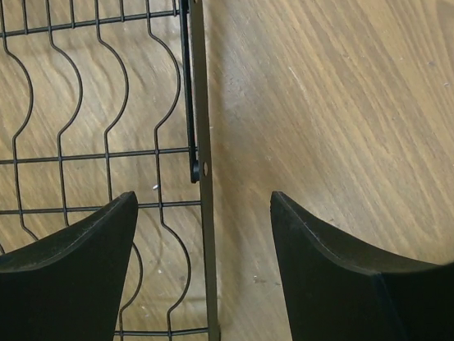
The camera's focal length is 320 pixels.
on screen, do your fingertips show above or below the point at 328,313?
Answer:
above
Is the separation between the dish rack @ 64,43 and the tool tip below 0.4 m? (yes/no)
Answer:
yes
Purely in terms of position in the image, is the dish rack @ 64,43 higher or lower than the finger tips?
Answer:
higher
